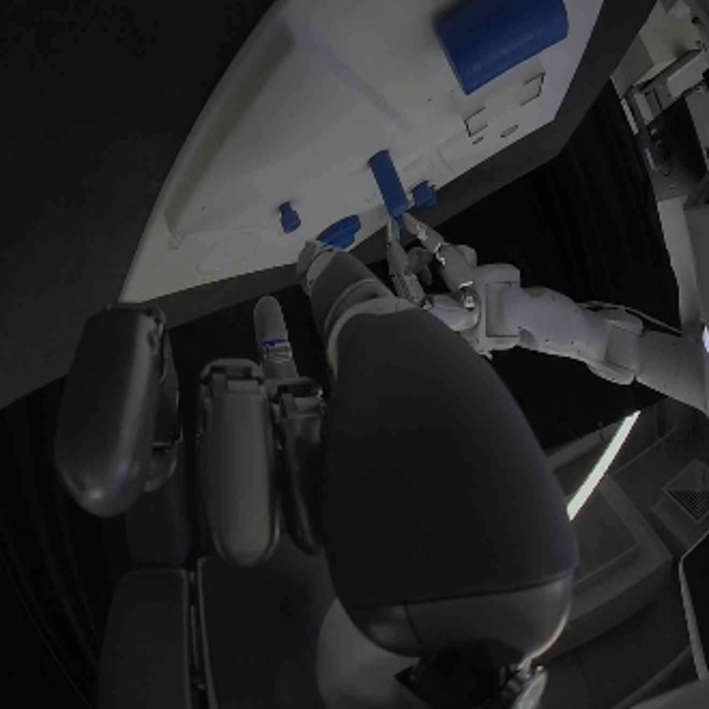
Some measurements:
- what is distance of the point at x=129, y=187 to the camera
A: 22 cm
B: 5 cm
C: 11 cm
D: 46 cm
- C
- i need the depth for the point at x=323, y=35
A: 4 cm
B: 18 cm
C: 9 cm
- C
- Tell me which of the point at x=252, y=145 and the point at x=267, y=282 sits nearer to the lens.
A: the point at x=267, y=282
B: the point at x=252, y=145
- B
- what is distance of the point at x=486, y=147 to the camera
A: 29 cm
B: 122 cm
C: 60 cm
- A
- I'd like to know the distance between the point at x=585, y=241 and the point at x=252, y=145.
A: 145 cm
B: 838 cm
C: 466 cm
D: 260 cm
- A
